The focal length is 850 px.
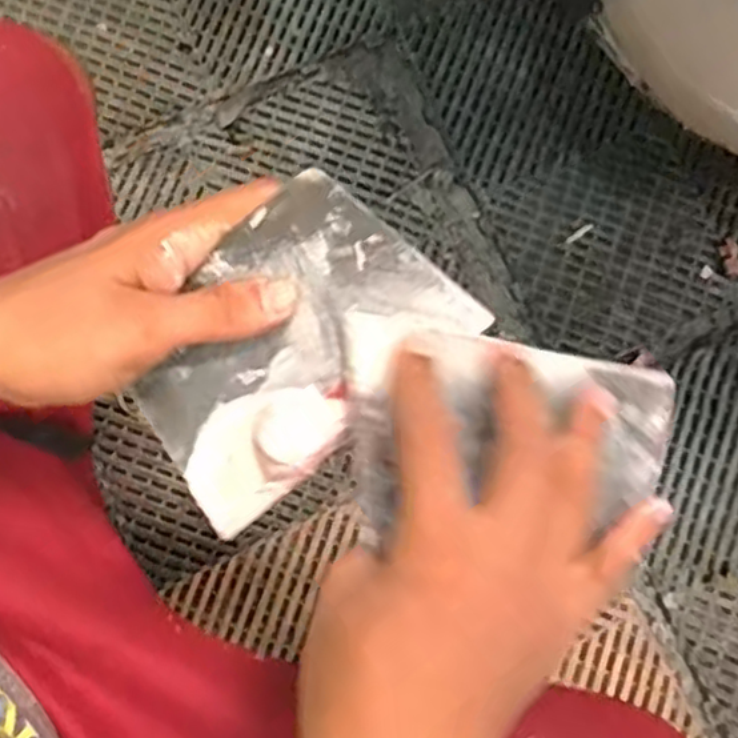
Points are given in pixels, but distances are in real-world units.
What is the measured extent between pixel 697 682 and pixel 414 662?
624mm

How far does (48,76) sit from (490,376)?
30.6cm

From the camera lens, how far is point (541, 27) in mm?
914

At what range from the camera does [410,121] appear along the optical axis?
0.881m

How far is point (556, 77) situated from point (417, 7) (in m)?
0.163

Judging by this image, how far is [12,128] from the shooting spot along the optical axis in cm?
44.8

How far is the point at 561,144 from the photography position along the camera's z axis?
2.929ft

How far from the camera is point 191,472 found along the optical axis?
14.16 inches

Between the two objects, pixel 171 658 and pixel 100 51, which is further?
pixel 100 51

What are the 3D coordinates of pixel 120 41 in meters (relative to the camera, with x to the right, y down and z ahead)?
(-0.259, -0.341, 0.854)

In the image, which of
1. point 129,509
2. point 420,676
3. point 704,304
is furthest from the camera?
point 704,304

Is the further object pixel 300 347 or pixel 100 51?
pixel 100 51

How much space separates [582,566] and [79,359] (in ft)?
0.687

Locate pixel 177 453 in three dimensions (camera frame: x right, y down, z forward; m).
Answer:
(-0.082, 0.036, 0.359)

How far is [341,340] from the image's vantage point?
0.354 metres

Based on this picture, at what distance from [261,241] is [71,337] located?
85mm

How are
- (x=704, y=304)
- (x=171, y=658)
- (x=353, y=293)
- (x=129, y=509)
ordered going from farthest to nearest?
(x=704, y=304) > (x=129, y=509) > (x=171, y=658) > (x=353, y=293)

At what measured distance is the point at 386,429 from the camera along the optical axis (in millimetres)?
342

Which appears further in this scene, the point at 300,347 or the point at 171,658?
the point at 171,658

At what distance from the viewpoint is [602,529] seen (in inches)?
14.02

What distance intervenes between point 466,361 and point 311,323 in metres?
0.067

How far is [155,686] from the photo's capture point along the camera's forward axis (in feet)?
1.525

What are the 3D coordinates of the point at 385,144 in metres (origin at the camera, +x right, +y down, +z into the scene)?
(0.016, -0.231, 0.871)
